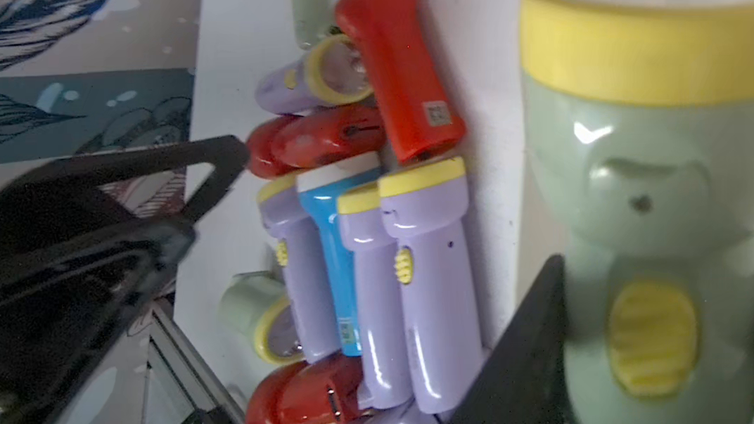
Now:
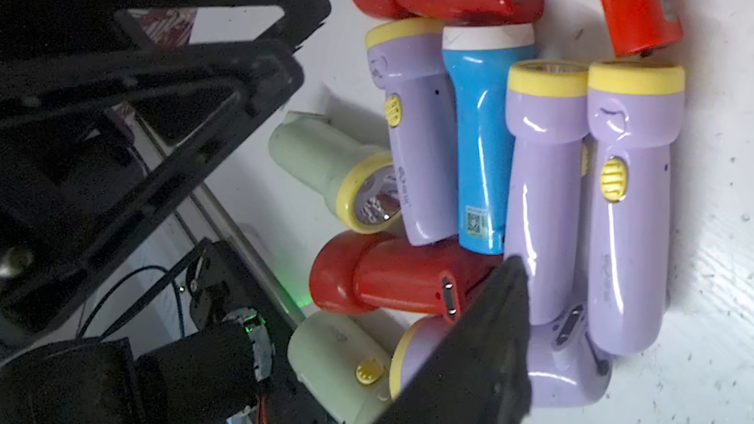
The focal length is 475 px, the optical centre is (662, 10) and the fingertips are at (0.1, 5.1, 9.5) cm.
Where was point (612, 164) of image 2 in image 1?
[401, 253]
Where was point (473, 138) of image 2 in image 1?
[332, 259]
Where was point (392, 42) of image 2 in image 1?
[274, 196]
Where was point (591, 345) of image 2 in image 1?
[421, 410]
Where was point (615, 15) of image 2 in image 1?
[395, 133]
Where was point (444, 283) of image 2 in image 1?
[327, 389]
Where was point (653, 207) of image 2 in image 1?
[443, 280]
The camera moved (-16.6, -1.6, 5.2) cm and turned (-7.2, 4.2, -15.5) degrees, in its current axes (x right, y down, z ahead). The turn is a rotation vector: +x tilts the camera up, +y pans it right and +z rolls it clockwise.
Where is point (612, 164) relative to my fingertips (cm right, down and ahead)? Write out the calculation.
In image 1: (401, 253)
Lens distortion: small
With the camera's turn undone = (401, 253) rotated by (7.2, -4.2, 15.5) degrees = (319, 111)
Parallax in x = 319 - 612 = -293 px
Pixels from centre = 319 - 662 = -343 px
Depth = (focal length * move right - pixels from centre * move ahead) / parallax = (475 * (-16.6) - (-343) * 5.2) / (-293) = (-7885 - (-1783.6)) / (-293) = -6101.4 / (-293) = 20.8 cm
Right of the camera: about -2.2 cm
Down from the camera: about 6.3 cm
Offset = (right, down, depth) - fingertips = (-2.2, 6.3, 20.8) - (0.1, 5.1, 9.5) = (-2.3, 1.2, 11.3) cm
Between the fingers? no
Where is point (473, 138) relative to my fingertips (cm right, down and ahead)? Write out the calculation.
In image 1: (332, 259)
Lens distortion: small
With the camera's turn undone = (332, 259) rotated by (7.2, -4.2, 15.5) degrees = (246, 99)
Parallax in x = 246 - 473 = -227 px
Pixels from centre = 246 - 662 = -416 px
Depth = (focal length * move right - pixels from centre * move ahead) / parallax = (475 * (-16.6) - (-416) * 5.2) / (-227) = (-7885 - (-2163.2)) / (-227) = -5721.8 / (-227) = 25.2 cm
Right of the camera: about -10.1 cm
Down from the camera: about 6.3 cm
Offset = (right, down, depth) - fingertips = (-10.1, 6.3, 25.2) - (0.1, 5.1, 9.5) = (-10.2, 1.2, 15.7) cm
Between the fingers? no
